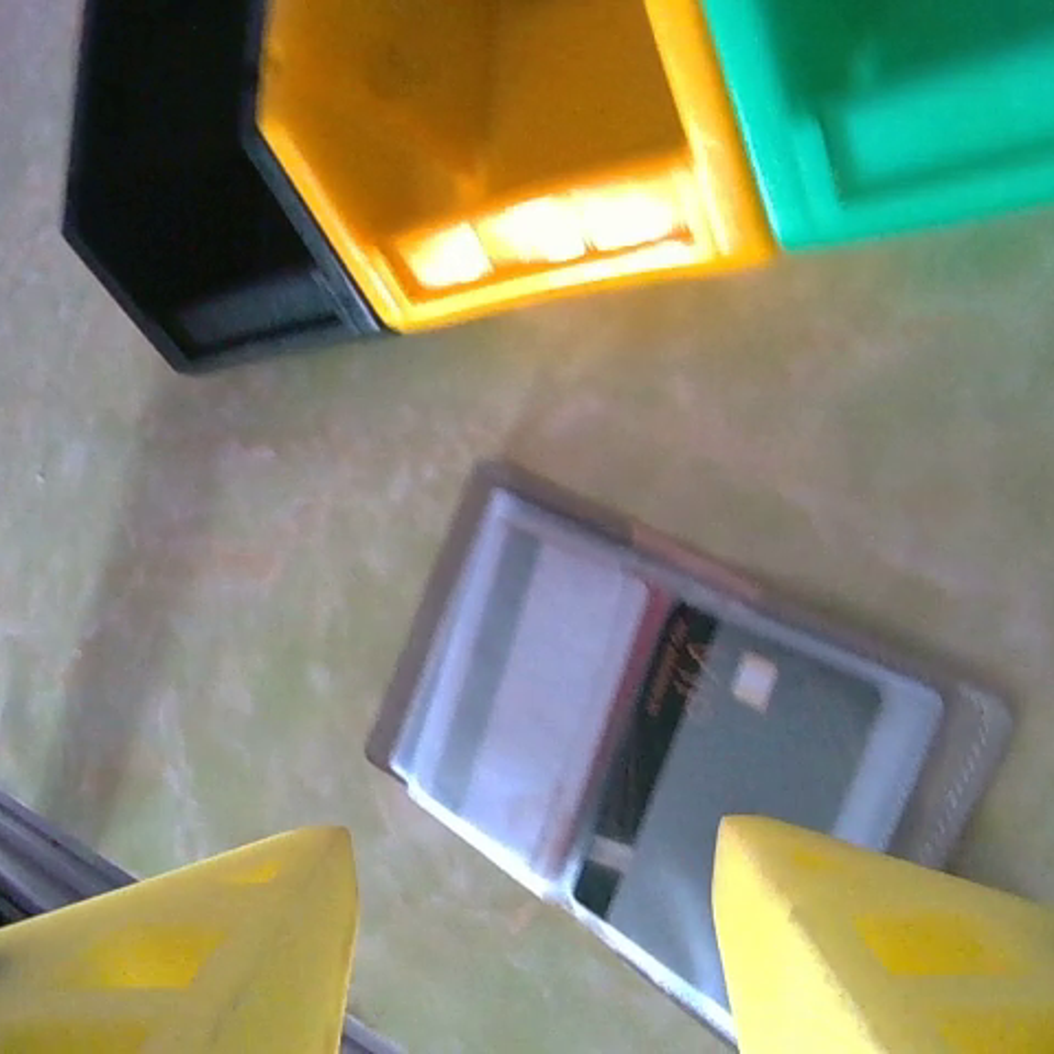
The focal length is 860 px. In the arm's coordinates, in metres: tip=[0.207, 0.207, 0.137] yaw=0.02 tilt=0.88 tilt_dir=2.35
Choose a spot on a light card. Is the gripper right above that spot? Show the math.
Light card: pixel (547, 662)
Spot straight below the gripper: (885, 759)
Offset right in the image ~ -0.087 m
Offset up in the image ~ 0.023 m
Image right, in the arm's axes = (cos(yaw), sin(yaw)) = (cos(0.02), sin(0.02)) = (1.000, 0.020)
Image up, in the arm's axes = (-sin(yaw), cos(yaw)) = (-0.020, 1.000)
Move = offset right * image right + offset up * image up = -0.087 * (1.000, 0.020) + 0.023 * (-0.020, 1.000) = (-0.087, 0.021) m
Goal = tip + move = (0.207, 0.207) + (-0.087, 0.021) = (0.120, 0.228) m
Distance to move = sqrt((-0.087)**2 + 0.021**2) = 0.089 m
Lined up (within 0.02 m)? 0.089 >= 0.02, so no
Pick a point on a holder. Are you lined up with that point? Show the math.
Holder: pixel (690, 749)
Spot straight below the gripper: (885, 759)
Offset right in the image ~ -0.046 m
Offset up in the image ~ 0.001 m
Image right, in the arm's axes = (cos(yaw), sin(yaw)) = (cos(0.02), sin(0.02)) = (1.000, 0.020)
Image up, in the arm's axes = (-sin(yaw), cos(yaw)) = (-0.020, 1.000)
Move = offset right * image right + offset up * image up = -0.046 * (1.000, 0.020) + 0.001 * (-0.020, 1.000) = (-0.046, 0.000) m
Goal = tip + move = (0.207, 0.207) + (-0.046, 0.000) = (0.161, 0.207) m
Distance to move = sqrt((-0.046)**2 + 0.000**2) = 0.046 m
Lined up (within 0.02 m)? 0.046 >= 0.02, so no
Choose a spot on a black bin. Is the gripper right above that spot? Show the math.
Black bin: pixel (165, 220)
Spot straight below the gripper: (885, 759)
Offset right in the image ~ -0.223 m
Offset up in the image ~ 0.187 m
Image right, in the arm's axes = (cos(yaw), sin(yaw)) = (cos(0.02), sin(0.02)) = (1.000, 0.020)
Image up, in the arm's axes = (-sin(yaw), cos(yaw)) = (-0.020, 1.000)
Move = offset right * image right + offset up * image up = -0.223 * (1.000, 0.020) + 0.187 * (-0.020, 1.000) = (-0.227, 0.183) m
Goal = tip + move = (0.207, 0.207) + (-0.227, 0.183) = (-0.020, 0.390) m
Distance to move = sqrt((-0.227)**2 + 0.183**2) = 0.292 m
Lined up (within 0.02 m)? 0.292 >= 0.02, so no
